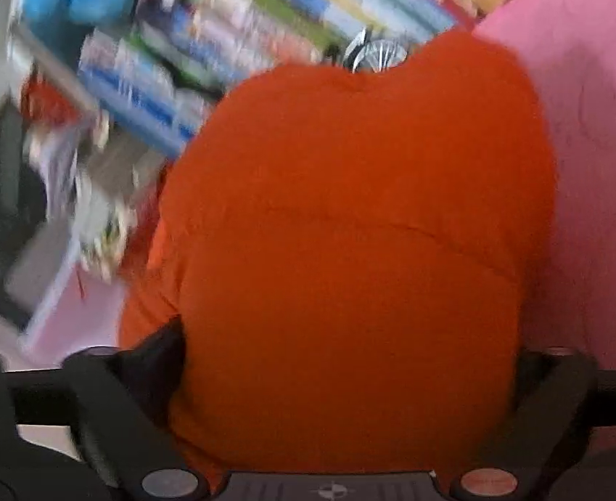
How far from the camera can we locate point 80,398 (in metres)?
0.079

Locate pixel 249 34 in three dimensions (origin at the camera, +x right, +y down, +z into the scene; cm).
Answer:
(-5.6, -20.2, 48.3)

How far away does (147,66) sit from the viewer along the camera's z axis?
1.719 ft

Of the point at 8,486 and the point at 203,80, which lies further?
the point at 203,80

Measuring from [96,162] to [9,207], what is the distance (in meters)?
0.380

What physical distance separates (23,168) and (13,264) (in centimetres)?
18.7

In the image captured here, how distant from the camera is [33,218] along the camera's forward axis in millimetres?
871

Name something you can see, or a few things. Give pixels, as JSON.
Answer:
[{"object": "garment", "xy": [356, 239]}]

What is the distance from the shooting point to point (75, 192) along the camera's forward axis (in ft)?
2.285

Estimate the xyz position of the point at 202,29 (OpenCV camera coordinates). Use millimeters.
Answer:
(-104, -211, 489)

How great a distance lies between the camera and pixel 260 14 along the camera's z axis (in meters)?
0.465

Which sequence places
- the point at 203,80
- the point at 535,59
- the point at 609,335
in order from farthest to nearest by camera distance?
1. the point at 203,80
2. the point at 535,59
3. the point at 609,335

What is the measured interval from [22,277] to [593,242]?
34.44 inches

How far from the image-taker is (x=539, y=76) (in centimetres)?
25.3

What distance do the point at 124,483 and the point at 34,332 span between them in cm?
84.4

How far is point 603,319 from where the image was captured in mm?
148

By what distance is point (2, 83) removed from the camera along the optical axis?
35.21 inches

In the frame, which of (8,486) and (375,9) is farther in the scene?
(375,9)
